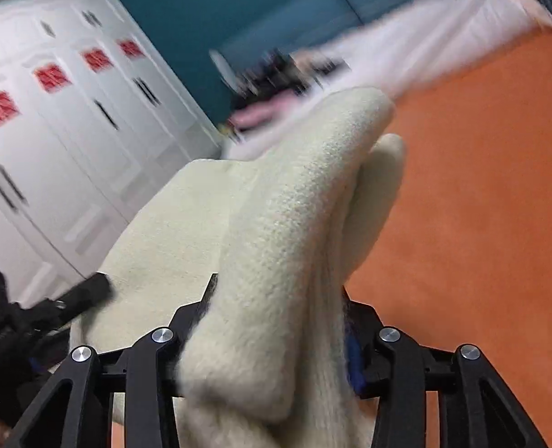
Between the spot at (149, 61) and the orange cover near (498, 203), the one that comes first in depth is the orange cover near (498, 203).
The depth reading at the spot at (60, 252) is 94.7 cm.
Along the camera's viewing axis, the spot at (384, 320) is 32.8 cm out.
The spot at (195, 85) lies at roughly 199.5 cm from the camera.
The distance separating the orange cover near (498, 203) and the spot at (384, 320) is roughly 25.4 cm.
